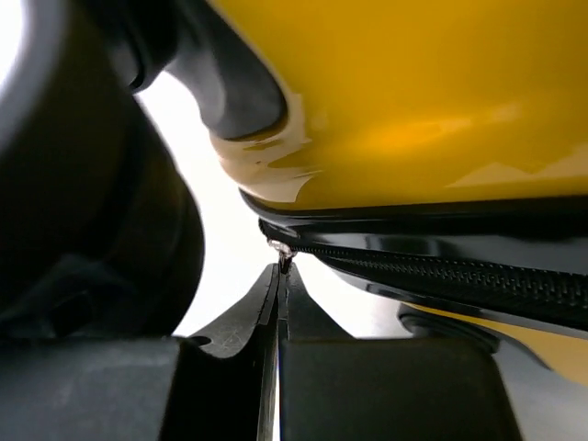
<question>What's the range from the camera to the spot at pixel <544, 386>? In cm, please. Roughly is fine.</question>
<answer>15</answer>
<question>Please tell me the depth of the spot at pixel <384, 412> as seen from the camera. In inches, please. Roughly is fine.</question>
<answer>1</answer>
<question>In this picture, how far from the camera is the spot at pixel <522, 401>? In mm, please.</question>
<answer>149</answer>
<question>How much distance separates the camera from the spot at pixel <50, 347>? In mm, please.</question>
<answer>34</answer>
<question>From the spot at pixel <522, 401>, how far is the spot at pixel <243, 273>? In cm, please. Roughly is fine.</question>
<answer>26</answer>
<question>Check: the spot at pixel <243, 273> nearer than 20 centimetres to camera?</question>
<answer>No.</answer>
